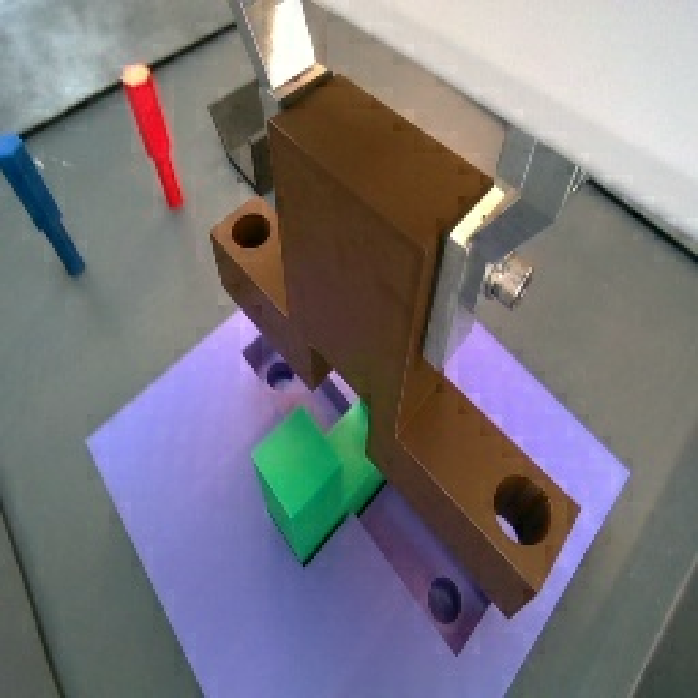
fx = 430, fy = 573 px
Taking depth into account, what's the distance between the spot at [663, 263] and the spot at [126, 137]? 0.551 m
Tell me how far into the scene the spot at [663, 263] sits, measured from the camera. 0.386 m
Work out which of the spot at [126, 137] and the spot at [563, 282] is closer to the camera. The spot at [563, 282]
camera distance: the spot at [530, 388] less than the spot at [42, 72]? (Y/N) Y
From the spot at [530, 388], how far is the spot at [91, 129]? 0.495 m
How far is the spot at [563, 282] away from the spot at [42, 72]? 0.567 m
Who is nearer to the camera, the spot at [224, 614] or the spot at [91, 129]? The spot at [224, 614]
